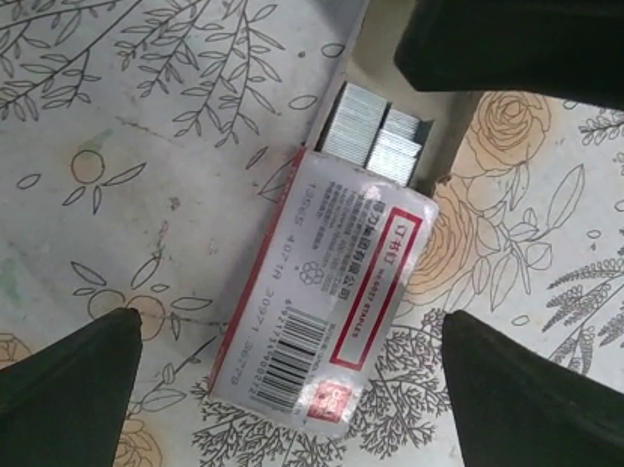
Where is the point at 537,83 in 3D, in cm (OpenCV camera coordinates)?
(4.4, -3.0, 11.6)

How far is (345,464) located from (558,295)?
8.4 centimetres

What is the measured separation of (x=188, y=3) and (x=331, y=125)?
0.151 feet

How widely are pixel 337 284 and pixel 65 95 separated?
3.20 inches

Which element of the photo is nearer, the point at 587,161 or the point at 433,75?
the point at 433,75

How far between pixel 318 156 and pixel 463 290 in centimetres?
6.3

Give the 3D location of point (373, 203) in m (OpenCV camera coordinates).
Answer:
(0.015, -0.007, 0.146)

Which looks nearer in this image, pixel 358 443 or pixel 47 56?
pixel 47 56

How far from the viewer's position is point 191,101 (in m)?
0.148

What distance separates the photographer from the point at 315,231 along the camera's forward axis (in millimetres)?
145

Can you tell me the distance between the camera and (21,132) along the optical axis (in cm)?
14.1

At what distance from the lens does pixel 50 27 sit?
0.139 m

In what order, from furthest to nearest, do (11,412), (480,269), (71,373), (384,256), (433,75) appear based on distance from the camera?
1. (480,269)
2. (384,256)
3. (433,75)
4. (71,373)
5. (11,412)

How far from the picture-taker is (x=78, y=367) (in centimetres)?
10.9

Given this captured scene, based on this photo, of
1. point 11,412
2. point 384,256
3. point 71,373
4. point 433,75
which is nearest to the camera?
point 11,412

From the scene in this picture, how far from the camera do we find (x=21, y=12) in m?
0.137

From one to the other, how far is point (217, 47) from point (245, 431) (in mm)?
106

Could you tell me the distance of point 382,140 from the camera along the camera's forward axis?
15.0cm

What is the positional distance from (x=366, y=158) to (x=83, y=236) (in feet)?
0.245

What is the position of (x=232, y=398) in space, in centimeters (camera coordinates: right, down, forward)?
(-2.0, 4.1, 14.5)

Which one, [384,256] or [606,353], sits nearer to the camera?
[384,256]

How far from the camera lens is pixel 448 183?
0.166 metres

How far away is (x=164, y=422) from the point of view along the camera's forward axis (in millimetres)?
161
